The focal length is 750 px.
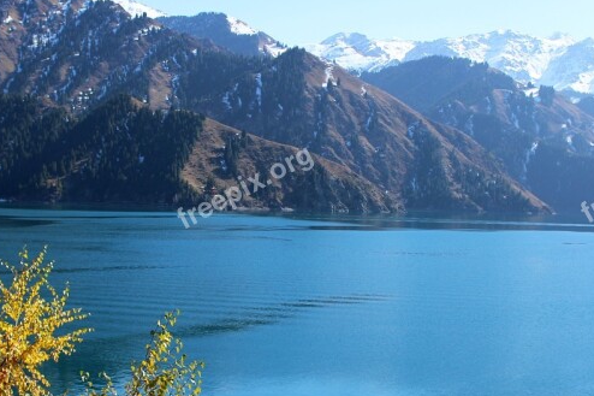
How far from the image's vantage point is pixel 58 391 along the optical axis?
64640mm

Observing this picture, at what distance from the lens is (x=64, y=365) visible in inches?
2953

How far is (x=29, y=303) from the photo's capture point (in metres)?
25.2

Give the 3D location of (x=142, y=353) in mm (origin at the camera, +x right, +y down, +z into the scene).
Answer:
(-16538, 16595, 78818)

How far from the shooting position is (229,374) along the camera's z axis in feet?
247

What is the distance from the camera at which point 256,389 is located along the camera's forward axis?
2789 inches

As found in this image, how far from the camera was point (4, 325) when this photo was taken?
23723 millimetres

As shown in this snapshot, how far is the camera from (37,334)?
24.6 metres

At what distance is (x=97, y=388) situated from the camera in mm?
65072

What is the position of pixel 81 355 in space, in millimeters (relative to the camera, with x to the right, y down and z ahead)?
(-22912, 16716, 77980)

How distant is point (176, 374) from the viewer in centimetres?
2235

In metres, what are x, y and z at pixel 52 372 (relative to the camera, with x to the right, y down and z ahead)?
(-24.17, 17.22, 72.42)
